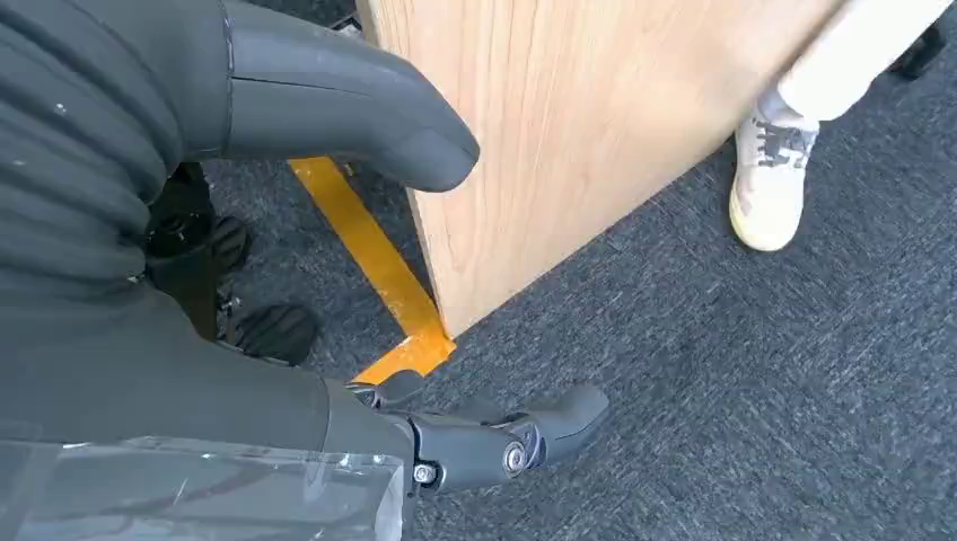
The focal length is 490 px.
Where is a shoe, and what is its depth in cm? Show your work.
Location: (775, 140)
Endpoints: (737, 171), (803, 185)
Size in pixels = sqrt((803 - 737)**2 + (185 - 171)**2) = 67 px
True size ~ 10.1 cm
Depth = focal length * true size / size in pixels = 490 * 10.1 / 67 = 73.9 cm
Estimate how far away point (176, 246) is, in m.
0.388
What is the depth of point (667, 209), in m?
0.820
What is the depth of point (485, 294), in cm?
65.3
